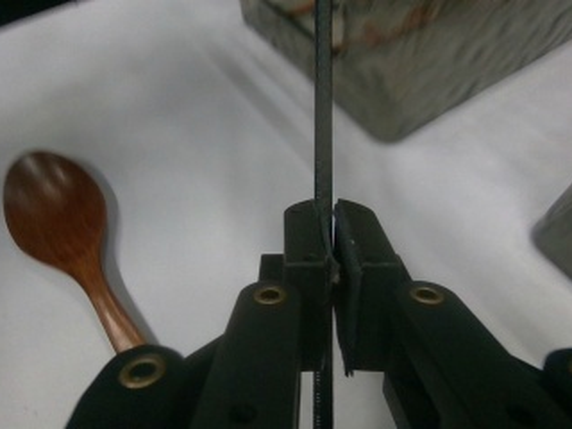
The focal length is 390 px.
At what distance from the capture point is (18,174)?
0.582ft

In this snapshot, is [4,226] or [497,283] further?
[4,226]

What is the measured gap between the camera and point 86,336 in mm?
155

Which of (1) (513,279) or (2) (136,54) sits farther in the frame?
(2) (136,54)

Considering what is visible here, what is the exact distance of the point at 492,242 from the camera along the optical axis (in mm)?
162

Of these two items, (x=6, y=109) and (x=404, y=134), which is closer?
(x=404, y=134)

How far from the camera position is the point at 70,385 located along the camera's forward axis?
0.146 meters

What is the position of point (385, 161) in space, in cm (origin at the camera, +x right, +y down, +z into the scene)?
(4.8, -2.6, 18.9)

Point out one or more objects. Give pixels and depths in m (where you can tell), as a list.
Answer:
- glossy wooden spoon (63, 235): 0.167 m
- thin matt black chopstick (320, 108)

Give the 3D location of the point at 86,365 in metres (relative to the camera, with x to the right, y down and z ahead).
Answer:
(-0.077, 0.058, 0.149)

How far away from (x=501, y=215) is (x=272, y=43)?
0.532 feet

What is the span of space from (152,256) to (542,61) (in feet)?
0.769

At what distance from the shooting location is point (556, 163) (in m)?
0.181

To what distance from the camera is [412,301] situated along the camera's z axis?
6.8cm

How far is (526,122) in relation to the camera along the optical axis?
195 mm

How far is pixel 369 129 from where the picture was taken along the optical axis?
0.194 m

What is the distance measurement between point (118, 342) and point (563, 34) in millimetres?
270

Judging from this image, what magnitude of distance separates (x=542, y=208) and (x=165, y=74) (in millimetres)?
216
